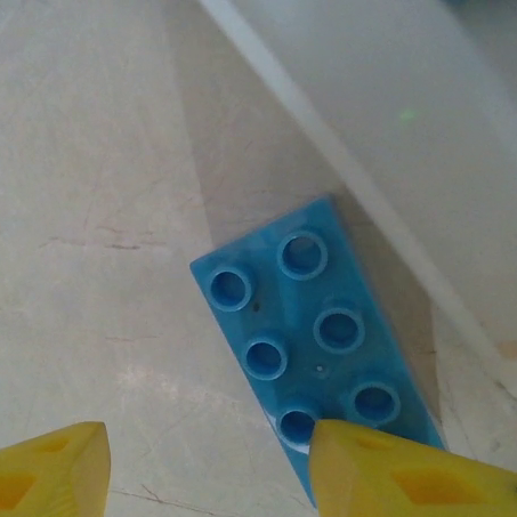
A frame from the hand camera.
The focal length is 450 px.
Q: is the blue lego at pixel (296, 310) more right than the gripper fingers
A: Yes
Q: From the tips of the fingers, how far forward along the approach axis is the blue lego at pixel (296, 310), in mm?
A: Approx. 11 mm
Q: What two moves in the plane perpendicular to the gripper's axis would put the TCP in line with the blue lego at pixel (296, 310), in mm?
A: Right 17 mm and up 26 mm
